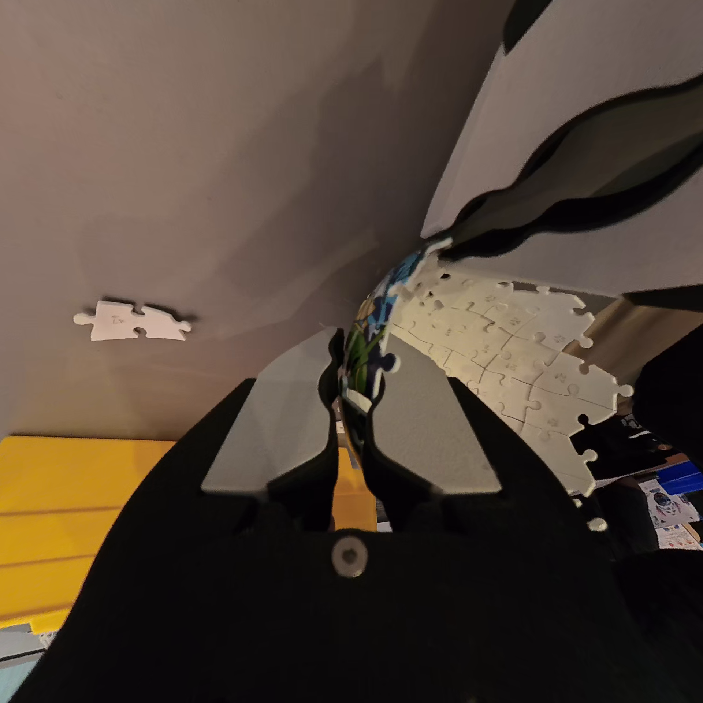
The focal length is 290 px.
Question: For this image, determine the depth of the flat yellow board at (68,513). (Unit: centimeters) Round it. Tell me briefly.
Answer: Maybe 18 cm.

Question: For this image, determine the depth of the matte grey tabletop at (228,152). (Unit: centimeters) Round it. Tell me briefly.
Answer: Maybe 10 cm.

Question: For this image, determine the depth of the spot at (51,574). (Unit: centimeters) Round it. Tell me briefly.
Answer: Maybe 16 cm.

Question: For this image, determine the depth of the spot at (278,235). (Unit: centimeters) Round it. Tell me briefly.
Answer: Maybe 12 cm.

Question: For this image, determine the depth of the spot at (104,499). (Unit: centimeters) Round it. Tell me briefly.
Answer: Maybe 20 cm.

